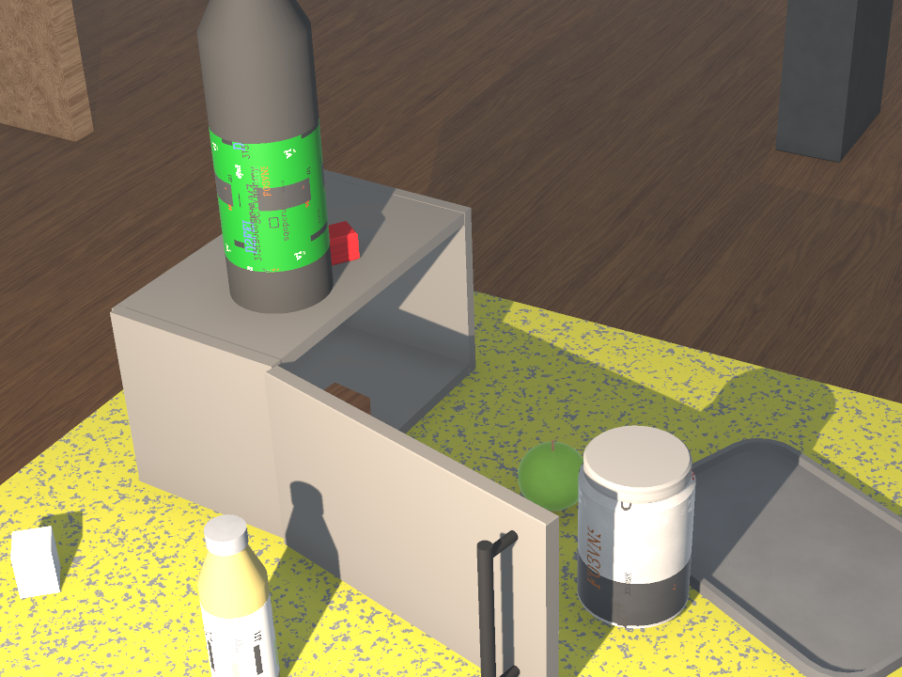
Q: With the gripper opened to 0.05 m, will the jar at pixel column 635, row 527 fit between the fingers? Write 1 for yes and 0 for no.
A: 0
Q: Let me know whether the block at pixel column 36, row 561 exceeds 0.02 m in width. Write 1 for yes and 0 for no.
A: 1
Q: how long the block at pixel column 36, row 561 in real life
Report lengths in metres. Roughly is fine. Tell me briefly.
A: Around 0.05 m, longest side.
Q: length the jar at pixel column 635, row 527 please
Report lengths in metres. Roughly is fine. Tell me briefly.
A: 0.16 m or so.
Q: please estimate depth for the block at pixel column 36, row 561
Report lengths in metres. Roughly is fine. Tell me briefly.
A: About 1.27 m.
